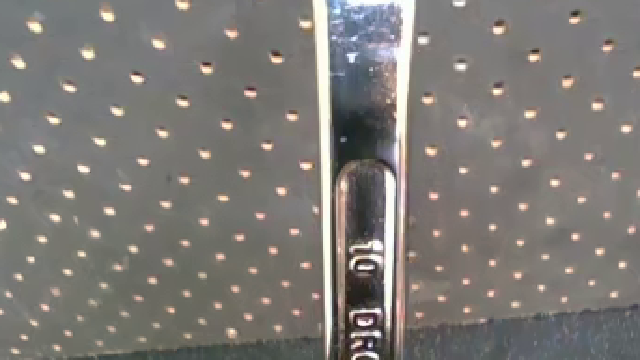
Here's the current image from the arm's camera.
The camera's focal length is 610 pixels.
### Give the depth of point [433, 178] relative to the camera.
Maybe 256 millimetres.

### Point [30, 69] or point [284, 321]: which one is nearer the camera?
Point [30, 69] is nearer the lens.

### What distance is point [10, 304] from the camera at?
Looks like 326 millimetres.

